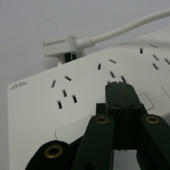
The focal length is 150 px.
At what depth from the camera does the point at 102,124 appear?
0.068 metres

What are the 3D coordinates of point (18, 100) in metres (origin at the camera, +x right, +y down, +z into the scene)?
(-0.055, 0.013, 0.136)

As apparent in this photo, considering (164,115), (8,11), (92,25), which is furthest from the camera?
(8,11)

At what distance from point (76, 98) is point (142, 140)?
6.9 cm

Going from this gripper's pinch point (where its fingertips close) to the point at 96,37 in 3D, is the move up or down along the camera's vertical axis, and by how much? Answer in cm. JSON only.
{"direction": "up", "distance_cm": 5.3}

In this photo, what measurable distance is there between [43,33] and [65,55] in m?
0.094

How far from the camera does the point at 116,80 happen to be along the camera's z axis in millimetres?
128

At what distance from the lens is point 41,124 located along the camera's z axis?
0.391 feet

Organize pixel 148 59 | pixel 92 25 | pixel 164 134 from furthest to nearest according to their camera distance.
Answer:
pixel 92 25 > pixel 148 59 > pixel 164 134

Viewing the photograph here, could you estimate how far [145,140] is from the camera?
63 mm

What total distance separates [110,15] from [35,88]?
161 millimetres

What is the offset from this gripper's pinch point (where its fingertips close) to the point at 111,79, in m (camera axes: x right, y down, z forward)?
(0.000, -0.011, 0.019)

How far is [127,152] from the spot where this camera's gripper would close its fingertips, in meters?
0.044

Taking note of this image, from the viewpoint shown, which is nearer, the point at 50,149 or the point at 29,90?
the point at 50,149

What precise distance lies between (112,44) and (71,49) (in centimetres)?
6.4

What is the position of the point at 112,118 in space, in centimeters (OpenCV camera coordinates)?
(1.3, 1.6, 7.1)

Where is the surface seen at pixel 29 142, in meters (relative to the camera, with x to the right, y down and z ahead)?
(-0.038, 0.040, 0.113)

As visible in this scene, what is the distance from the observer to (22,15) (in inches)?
10.90

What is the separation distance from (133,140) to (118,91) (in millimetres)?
28

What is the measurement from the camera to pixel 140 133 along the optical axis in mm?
69

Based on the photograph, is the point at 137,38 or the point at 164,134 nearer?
the point at 164,134

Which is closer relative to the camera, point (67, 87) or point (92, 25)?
point (67, 87)

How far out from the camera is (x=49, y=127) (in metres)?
0.116

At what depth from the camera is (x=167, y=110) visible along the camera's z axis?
0.104m

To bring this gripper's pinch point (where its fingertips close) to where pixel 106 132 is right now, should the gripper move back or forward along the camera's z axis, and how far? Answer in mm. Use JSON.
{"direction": "back", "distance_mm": 48}

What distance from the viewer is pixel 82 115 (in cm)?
11.6

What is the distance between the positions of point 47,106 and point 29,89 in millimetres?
27
